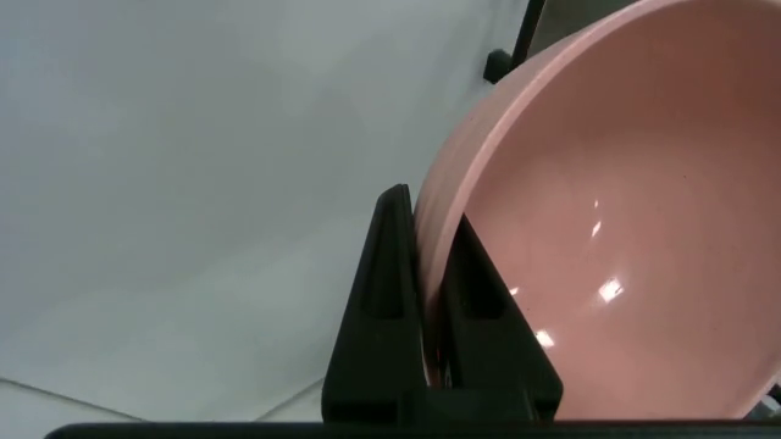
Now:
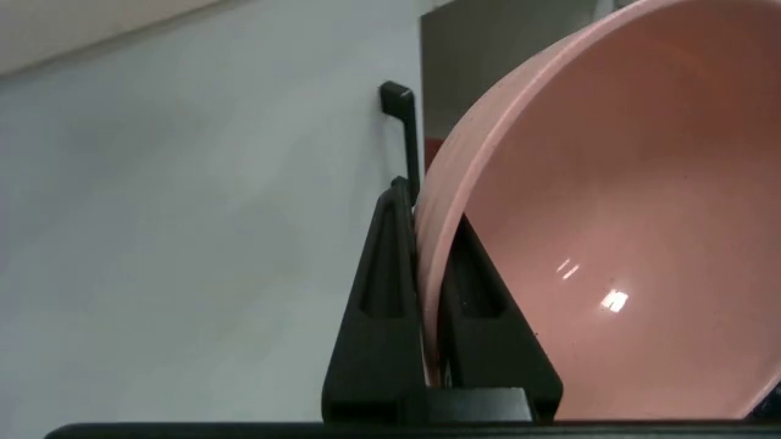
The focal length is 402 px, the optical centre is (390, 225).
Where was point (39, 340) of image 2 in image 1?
[69, 79]
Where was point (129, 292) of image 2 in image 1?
[179, 58]
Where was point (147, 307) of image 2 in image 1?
[195, 88]
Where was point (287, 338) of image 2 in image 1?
[332, 190]
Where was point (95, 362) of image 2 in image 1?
[130, 135]
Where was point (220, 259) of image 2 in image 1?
[287, 58]
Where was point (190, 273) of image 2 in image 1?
[251, 64]
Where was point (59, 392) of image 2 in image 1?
[87, 155]
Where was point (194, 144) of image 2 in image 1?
out of view
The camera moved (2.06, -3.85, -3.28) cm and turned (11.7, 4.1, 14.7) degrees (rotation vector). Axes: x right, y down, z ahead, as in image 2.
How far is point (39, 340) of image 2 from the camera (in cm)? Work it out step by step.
In image 1: (69, 79)
Lens distortion: small
Without the rotation = (69, 79) rotated by (-11.7, -4.1, -14.7) degrees = (13, 250)
Parallax in y = 250 − 340 = -90 px
Pixels from centre = 250 − 225 = 25 px
Depth = (focal length × move down − pixels from centre × move ahead) ÷ parallax = (402 × (-3.85) − 25 × (-3.28)) ÷ (-90) = (-1547.7 − (-82)) ÷ (-90) = -1465.7 ÷ (-90) = 16.3 cm
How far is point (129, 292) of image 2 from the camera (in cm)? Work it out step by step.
In image 1: (179, 58)
Lens distortion: small
Without the rotation = (179, 58) rotated by (-11.7, -4.1, -14.7) degrees = (127, 203)
Parallax in y = 203 − 292 = -89 px
Pixels from centre = 203 − 225 = -22 px
Depth = (focal length × move down − pixels from centre × move ahead) ÷ parallax = (402 × (-3.85) − (-22) × (-3.28)) ÷ (-89) = (-1547.7 − 72.16) ÷ (-89) = -1619.86 ÷ (-89) = 18.2 cm
